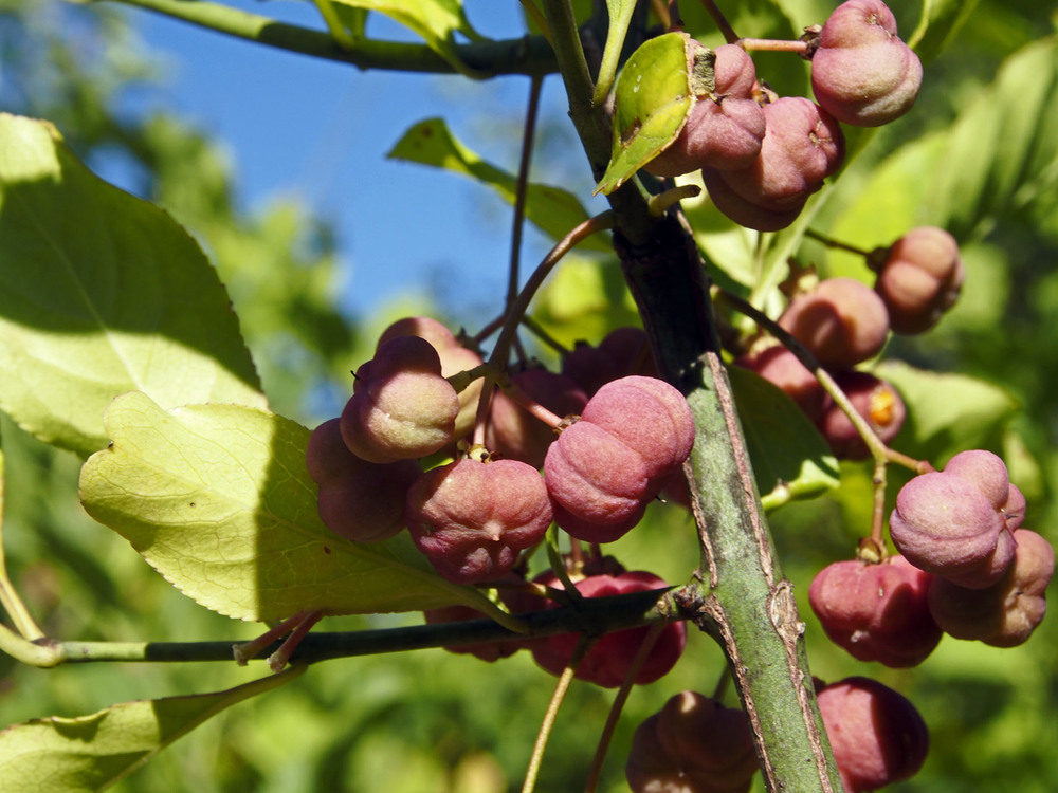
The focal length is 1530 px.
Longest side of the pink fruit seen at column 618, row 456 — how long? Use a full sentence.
End to end, the pink fruit seen at column 618, row 456 spans about 0.5 inches.

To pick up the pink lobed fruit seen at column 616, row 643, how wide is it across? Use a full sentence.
The pink lobed fruit seen at column 616, row 643 measures 0.6 inches across.

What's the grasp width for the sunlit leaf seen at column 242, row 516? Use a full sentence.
The estimated width of the sunlit leaf seen at column 242, row 516 is 0.7 inches.

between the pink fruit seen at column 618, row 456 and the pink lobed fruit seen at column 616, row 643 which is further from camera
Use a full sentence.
Ranking the pink fruit seen at column 618, row 456 and the pink lobed fruit seen at column 616, row 643 by depth, the farther comes out as the pink lobed fruit.

